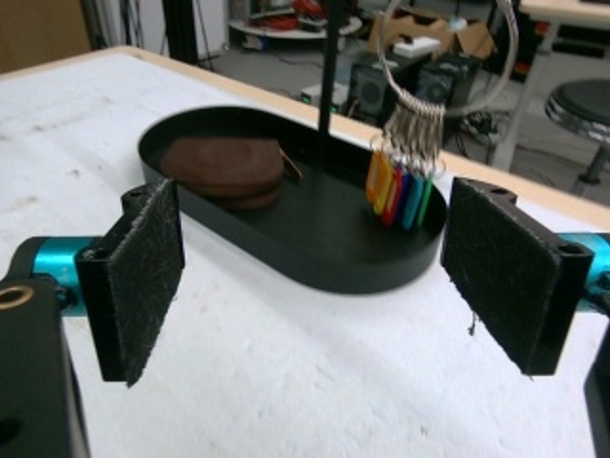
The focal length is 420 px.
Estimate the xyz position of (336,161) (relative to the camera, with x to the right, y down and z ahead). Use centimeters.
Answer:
(3.0, -6.7, 41.0)

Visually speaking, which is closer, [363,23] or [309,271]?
[309,271]

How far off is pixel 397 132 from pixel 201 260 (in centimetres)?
17.2

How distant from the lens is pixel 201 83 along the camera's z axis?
583 mm

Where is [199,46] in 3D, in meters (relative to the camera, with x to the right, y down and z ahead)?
(-0.605, -1.039, 2.322)

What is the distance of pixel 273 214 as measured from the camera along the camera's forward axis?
0.351 m

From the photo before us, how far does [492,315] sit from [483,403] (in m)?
0.169

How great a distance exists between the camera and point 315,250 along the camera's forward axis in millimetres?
318

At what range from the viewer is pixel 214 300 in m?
0.277

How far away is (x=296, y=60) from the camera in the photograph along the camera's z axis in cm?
266.2

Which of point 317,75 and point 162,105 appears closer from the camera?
point 162,105

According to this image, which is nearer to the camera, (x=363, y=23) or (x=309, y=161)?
(x=309, y=161)

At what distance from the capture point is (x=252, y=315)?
0.269 meters

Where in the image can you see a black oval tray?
(353,260)

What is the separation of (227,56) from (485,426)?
9.153 feet

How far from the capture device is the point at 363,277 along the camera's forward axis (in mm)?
275

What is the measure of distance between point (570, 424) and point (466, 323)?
74mm

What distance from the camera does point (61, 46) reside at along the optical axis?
5.733 ft

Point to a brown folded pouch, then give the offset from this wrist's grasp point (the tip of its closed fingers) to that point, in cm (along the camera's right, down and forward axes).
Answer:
(223, 170), offset (-7.1, -5.6, 23.8)
